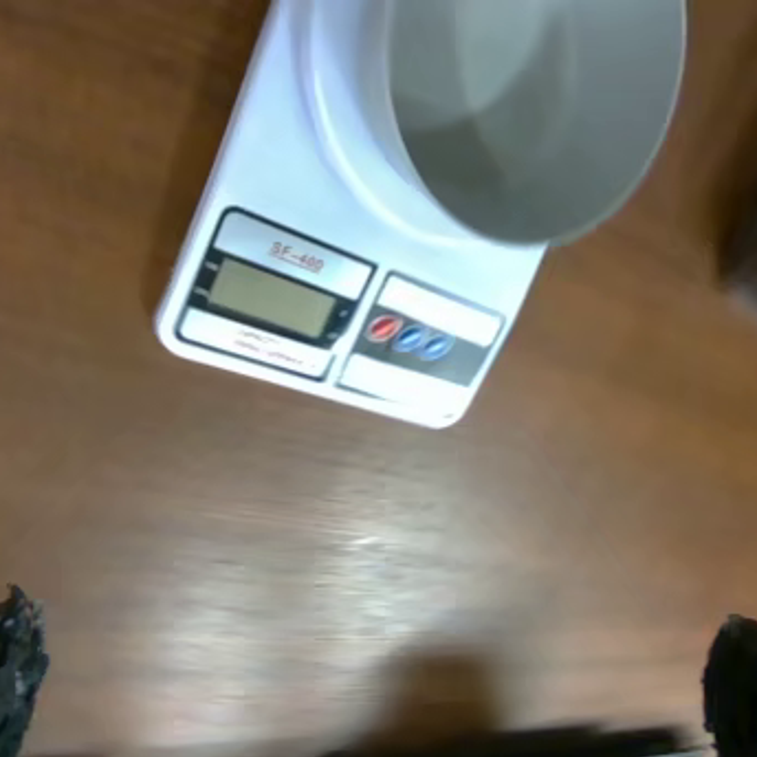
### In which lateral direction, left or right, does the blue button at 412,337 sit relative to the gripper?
right

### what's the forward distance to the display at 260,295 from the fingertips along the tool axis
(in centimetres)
about 19.8 centimetres

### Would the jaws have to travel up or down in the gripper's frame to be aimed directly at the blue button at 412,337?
down

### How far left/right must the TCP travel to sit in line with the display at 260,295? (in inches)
1.9 inches left

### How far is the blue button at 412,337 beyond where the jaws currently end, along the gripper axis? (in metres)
about 0.226 metres

